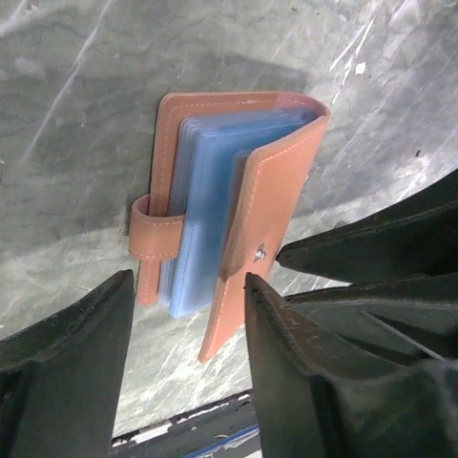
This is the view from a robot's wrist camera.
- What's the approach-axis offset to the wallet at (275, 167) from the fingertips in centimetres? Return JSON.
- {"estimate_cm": 2.7}
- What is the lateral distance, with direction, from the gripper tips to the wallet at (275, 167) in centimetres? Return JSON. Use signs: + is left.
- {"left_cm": -3.0}
